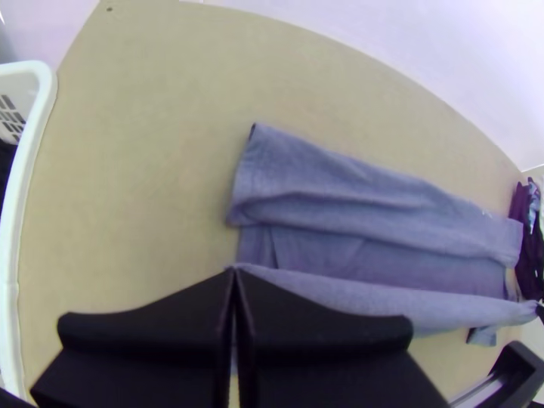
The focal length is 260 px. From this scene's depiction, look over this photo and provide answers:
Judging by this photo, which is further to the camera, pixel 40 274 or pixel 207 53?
pixel 207 53

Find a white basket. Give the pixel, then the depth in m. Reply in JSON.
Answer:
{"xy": [9, 227], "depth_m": 0.135}

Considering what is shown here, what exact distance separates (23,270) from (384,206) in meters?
0.366

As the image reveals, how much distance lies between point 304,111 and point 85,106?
0.221 m

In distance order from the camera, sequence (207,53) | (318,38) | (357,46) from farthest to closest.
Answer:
(357,46)
(318,38)
(207,53)

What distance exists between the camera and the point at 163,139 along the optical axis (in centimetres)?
20.8

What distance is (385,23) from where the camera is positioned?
0.363m

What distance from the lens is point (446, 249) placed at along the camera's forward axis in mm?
309

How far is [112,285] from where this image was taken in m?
0.173

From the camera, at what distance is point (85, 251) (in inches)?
6.67

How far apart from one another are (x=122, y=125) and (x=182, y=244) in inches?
4.74

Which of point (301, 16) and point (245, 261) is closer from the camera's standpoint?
point (245, 261)

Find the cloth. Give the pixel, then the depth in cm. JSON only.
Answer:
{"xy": [372, 203], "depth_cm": 26.6}

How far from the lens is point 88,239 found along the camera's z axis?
0.172 meters

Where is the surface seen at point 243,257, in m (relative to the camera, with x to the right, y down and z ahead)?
(-0.023, 0.044, 0.213)

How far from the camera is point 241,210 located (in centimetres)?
21.3

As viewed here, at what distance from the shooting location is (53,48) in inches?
12.91

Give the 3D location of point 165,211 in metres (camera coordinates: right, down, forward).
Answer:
(-0.086, 0.006, 0.199)

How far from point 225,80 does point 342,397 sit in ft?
0.868
